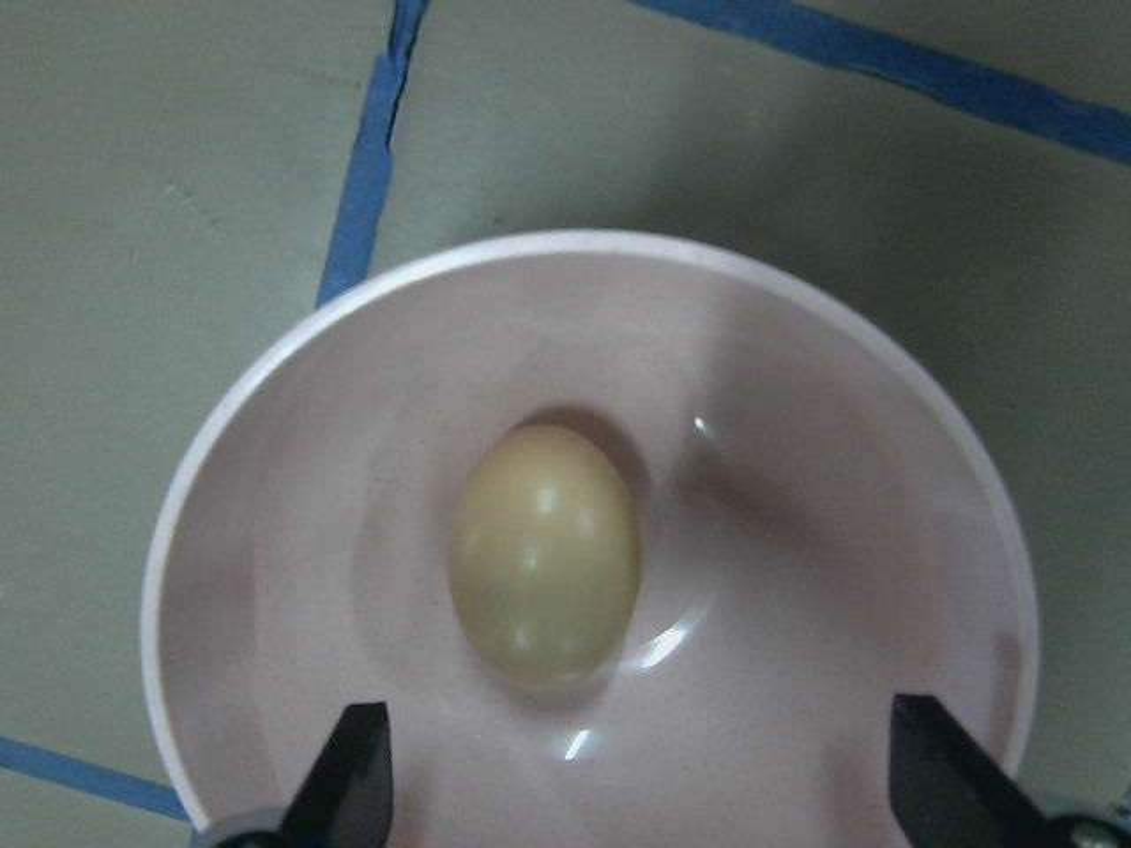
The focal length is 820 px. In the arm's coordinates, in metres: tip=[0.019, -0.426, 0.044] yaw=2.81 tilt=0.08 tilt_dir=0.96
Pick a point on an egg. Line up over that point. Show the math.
Egg: pixel (545, 557)
Where the gripper would land: (625, 630)
Offset right in the image ≈ -0.018 m
Offset up in the image ≈ 0.030 m
Image right, in the arm's axes = (cos(yaw), sin(yaw)) = (cos(2.81), sin(2.81)) = (-0.946, 0.326)
Image up, in the arm's axes = (-sin(yaw), cos(yaw)) = (-0.326, -0.946)
Move = offset right * image right + offset up * image up = -0.018 * (-0.946, 0.326) + 0.030 * (-0.326, -0.946) = (0.007, -0.034) m
New position = tip + move = (0.019, -0.426) + (0.007, -0.034) = (0.026, -0.460) m
Distance to move = sqrt(0.007^2 + (-0.034)^2) = 0.035 m
Lined up before moving (within 0.02 m)? 0.035 >= 0.02, so no
